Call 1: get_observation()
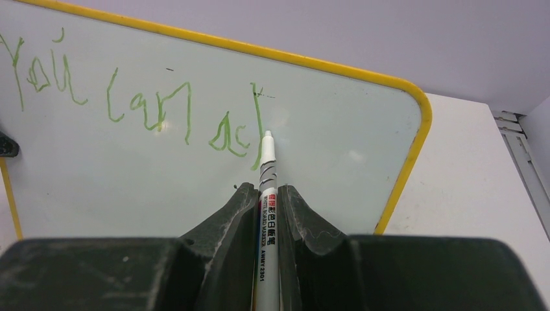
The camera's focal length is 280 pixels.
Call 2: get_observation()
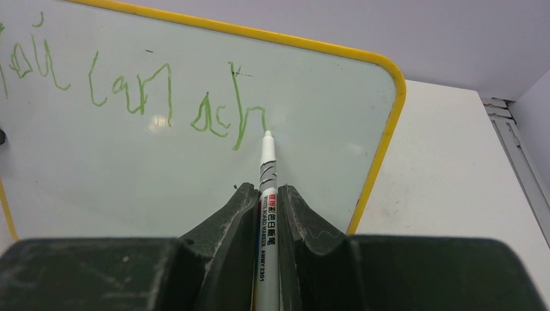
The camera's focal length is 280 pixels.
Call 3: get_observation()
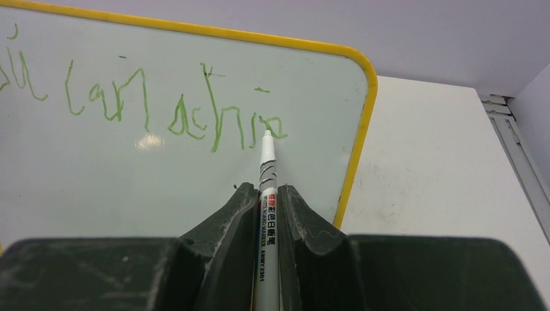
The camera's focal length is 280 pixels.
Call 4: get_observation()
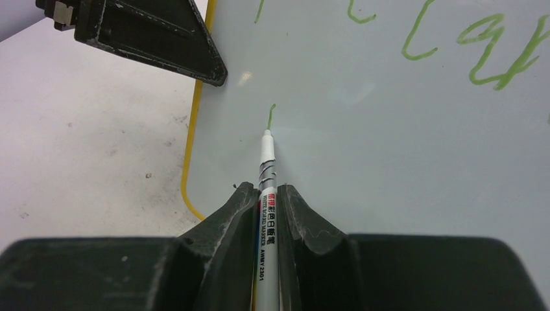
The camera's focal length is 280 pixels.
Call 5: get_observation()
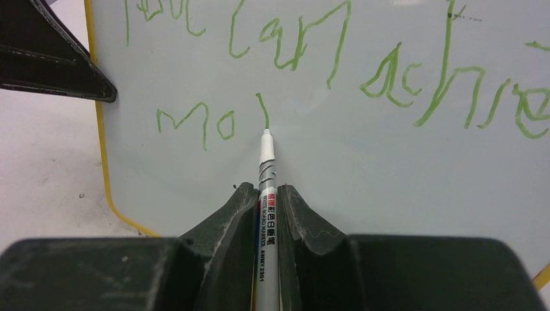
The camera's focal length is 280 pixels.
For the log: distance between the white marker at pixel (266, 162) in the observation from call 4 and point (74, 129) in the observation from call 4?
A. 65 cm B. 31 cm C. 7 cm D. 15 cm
B.

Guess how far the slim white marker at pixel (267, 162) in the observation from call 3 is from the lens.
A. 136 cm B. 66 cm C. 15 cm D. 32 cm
C.

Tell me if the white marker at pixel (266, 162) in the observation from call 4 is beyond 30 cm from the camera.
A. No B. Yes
A.

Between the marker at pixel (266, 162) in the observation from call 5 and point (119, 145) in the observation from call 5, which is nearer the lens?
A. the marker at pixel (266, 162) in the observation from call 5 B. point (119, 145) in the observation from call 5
A.

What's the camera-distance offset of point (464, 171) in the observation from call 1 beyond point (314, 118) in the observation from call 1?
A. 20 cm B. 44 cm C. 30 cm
C.

